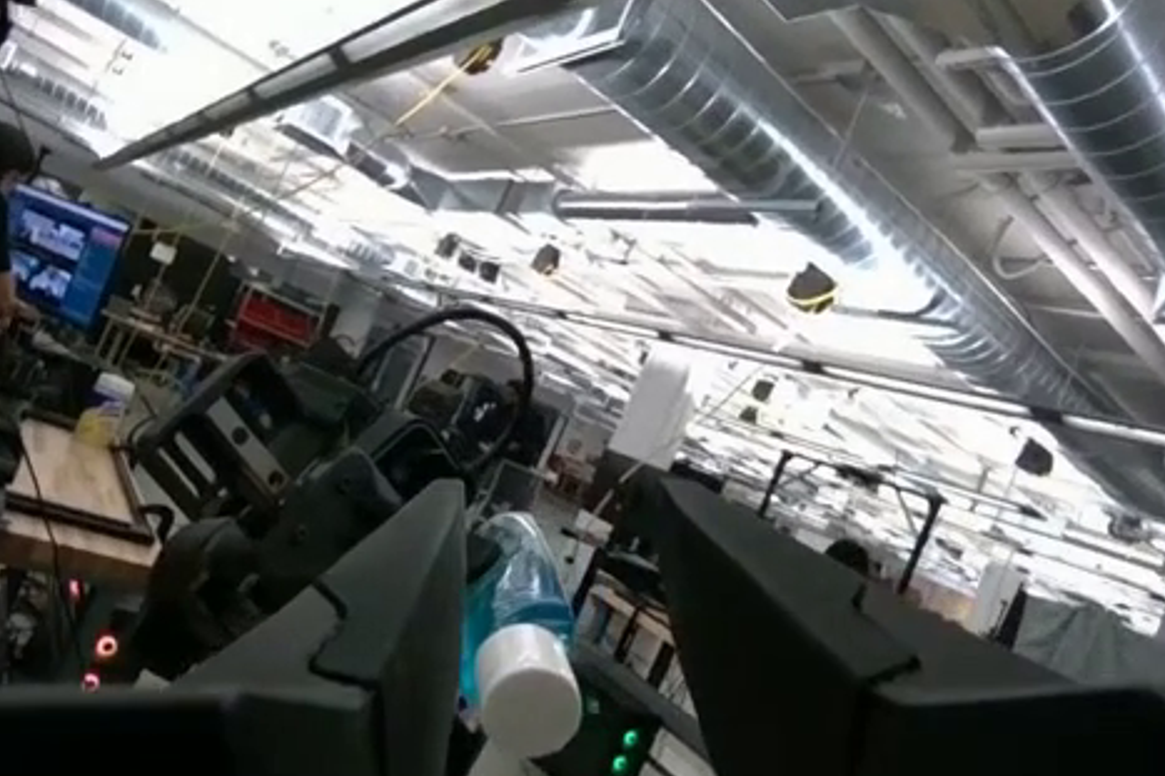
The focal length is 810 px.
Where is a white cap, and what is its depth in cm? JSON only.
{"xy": [530, 697], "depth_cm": 17.6}
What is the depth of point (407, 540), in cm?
8.5
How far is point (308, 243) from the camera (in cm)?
569.8
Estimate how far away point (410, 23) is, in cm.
243.9
